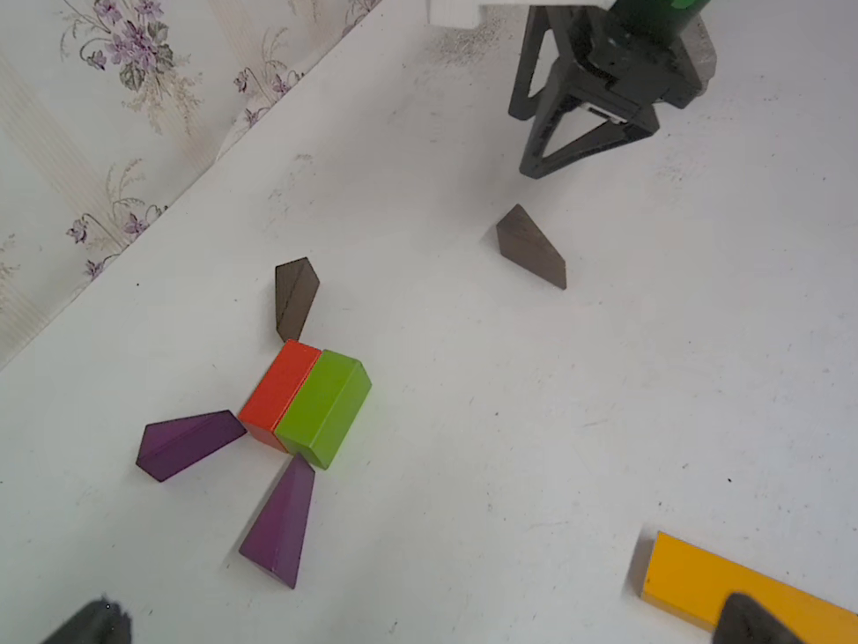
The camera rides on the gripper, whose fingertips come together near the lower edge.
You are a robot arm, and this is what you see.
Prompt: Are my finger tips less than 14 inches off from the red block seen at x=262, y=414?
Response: yes

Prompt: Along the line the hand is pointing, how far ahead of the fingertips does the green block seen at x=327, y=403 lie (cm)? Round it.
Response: 23

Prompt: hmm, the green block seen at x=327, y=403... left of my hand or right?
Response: left

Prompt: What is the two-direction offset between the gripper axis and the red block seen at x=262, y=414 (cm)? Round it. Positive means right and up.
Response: (-10, -14)

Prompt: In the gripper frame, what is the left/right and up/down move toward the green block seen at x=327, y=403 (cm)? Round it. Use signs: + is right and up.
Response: (-6, -13)

